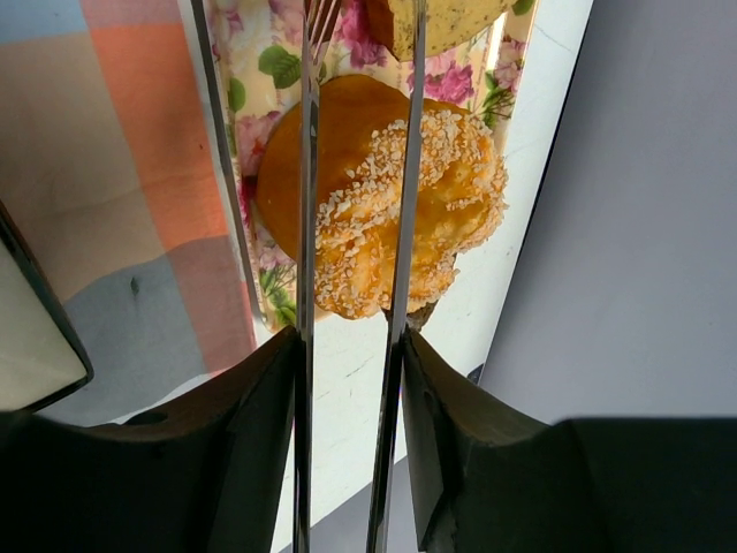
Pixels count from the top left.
Input: What's the camera's distance to pixel (42, 212)? (Unit: metres)
Output: 0.18
Input: Which is farther from the spot the photo was taken from, pixel (256, 245) or pixel (445, 476)?
Output: pixel (256, 245)
Input: distance from camera to pixel (473, 281)? (Unit: metres)
Output: 0.48
Input: Calculate the distance from pixel (8, 403) to pixel (560, 307). (Unit: metres)
Output: 0.50
Input: What's the range from the camera to pixel (653, 349)? (Unit: metres)
Output: 0.44
